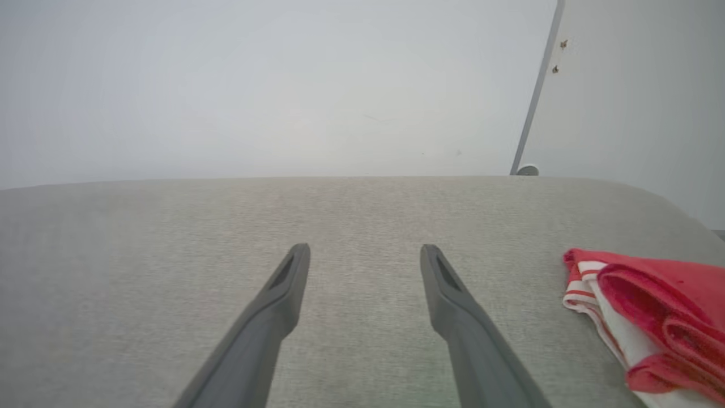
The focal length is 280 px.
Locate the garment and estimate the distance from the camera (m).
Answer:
(652,318), 0.135 m

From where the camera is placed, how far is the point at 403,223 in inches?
10.54

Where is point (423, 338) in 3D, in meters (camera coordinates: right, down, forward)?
(0.039, 0.084, 0.176)

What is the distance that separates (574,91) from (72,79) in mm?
866

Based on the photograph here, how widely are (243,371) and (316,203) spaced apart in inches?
9.61

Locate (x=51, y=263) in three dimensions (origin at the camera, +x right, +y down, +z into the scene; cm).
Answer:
(-29.0, 5.4, 24.9)

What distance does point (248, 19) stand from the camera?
1.329 feet

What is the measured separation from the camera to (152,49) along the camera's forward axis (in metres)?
0.439

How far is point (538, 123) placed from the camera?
47.7cm

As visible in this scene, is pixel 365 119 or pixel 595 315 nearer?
pixel 595 315

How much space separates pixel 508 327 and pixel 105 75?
0.681m

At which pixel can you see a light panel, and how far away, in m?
[635, 102], 0.452 m

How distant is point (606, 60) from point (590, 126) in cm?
10.9

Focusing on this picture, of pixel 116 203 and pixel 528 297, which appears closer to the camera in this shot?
pixel 528 297

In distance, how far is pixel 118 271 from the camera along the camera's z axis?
234 millimetres

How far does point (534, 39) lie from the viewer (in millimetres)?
395

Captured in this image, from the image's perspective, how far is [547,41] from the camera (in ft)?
1.308

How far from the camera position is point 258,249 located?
0.804 ft

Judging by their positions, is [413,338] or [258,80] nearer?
[413,338]
